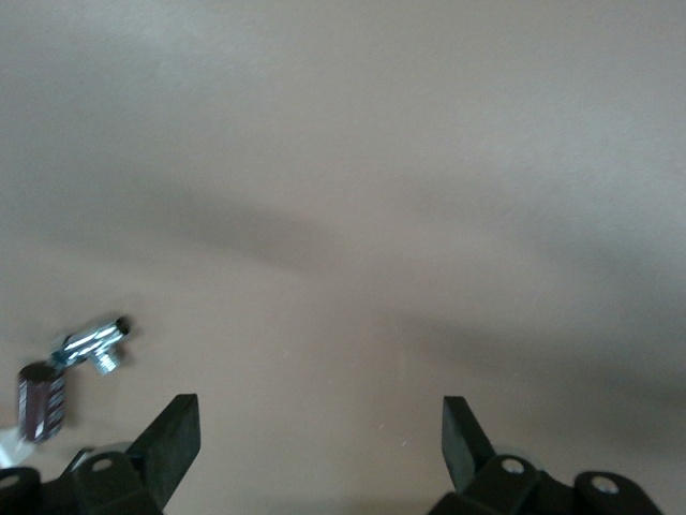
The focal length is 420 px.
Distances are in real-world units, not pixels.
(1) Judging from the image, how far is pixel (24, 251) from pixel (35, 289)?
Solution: Looks like 3.1 cm.
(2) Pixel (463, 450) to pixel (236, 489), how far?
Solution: Roughly 32.8 cm in a straight line.
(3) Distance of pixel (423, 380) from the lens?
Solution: It's about 33.0 cm away.
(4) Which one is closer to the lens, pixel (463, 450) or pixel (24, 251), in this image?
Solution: Pixel (463, 450), I think.
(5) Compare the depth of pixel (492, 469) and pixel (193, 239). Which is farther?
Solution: Pixel (193, 239).
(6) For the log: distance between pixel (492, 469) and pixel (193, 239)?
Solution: Estimated: 25.6 cm.
